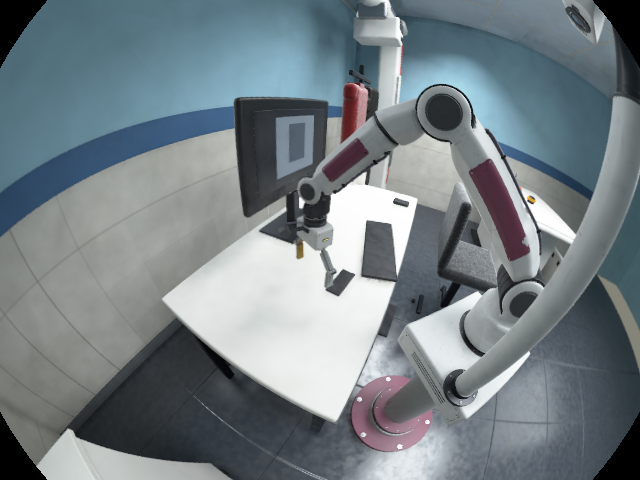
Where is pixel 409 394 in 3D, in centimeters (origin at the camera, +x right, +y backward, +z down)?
(34.0, -63.9, 58.7)

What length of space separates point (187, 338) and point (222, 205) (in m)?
0.99

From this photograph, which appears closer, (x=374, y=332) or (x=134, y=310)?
(x=374, y=332)

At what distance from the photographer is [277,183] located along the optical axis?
829 millimetres

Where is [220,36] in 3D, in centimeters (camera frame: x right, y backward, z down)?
(-61.5, -83.1, -125.7)

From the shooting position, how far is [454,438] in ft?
2.33

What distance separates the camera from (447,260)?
109.4 cm

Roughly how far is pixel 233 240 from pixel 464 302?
5.280 ft

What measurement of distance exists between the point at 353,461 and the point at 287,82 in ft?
8.81

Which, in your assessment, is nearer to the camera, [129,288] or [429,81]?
[129,288]

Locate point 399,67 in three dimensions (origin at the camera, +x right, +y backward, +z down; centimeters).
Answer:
(96.1, -194.7, -208.6)

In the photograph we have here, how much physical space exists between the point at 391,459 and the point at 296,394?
91.2cm

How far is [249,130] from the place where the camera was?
60.4 cm

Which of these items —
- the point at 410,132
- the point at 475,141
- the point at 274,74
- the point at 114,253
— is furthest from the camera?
the point at 274,74

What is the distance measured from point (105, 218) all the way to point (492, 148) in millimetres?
1401

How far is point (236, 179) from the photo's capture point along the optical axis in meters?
1.50

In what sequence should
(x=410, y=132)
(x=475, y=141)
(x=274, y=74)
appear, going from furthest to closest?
(x=274, y=74), (x=410, y=132), (x=475, y=141)

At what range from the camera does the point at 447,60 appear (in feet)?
6.29

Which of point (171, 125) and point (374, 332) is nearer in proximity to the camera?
point (374, 332)

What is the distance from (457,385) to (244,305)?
63.1 cm

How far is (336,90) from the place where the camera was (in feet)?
7.71

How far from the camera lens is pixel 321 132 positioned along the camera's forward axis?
1.00 metres

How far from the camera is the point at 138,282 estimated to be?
955 millimetres
